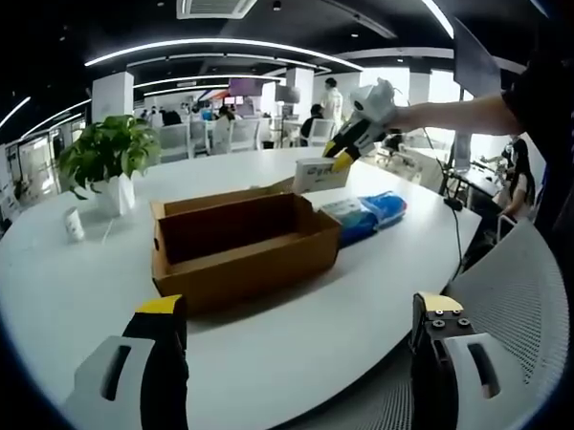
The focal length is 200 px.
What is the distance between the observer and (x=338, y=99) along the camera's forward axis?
315.4 cm

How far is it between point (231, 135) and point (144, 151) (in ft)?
6.392

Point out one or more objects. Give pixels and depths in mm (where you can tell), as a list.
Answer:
- small white cup (74, 224)
- grey mesh chair (513, 303)
- white packet (320, 173): 372 mm
- desk (298, 342): 230 mm
- potted plant (111, 161)
- box (242, 245): 409 mm

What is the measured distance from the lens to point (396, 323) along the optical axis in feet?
0.801

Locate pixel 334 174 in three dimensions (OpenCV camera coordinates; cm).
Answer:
(9.3, -8.0, 38.7)

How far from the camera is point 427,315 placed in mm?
71

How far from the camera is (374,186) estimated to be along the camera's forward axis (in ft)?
2.437

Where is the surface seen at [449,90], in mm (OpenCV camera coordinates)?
(3773, -2932, 2898)

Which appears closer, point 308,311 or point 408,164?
point 308,311

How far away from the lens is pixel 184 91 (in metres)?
5.244

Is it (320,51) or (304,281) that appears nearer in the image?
(304,281)

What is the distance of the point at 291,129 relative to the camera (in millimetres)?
4229

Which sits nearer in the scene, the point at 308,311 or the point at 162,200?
the point at 308,311

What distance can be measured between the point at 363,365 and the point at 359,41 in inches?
227.35

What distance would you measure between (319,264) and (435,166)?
2.321m

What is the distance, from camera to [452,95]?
9.406 ft

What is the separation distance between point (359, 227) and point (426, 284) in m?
0.194

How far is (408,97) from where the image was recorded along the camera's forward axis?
151.61 inches
